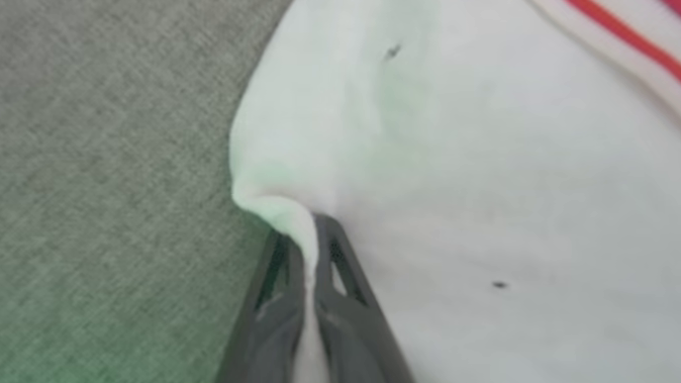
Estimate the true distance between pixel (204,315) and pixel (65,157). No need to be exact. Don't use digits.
Four centimetres.
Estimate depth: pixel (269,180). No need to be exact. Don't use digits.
Ten centimetres.
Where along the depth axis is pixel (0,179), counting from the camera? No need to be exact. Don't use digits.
Nine centimetres.
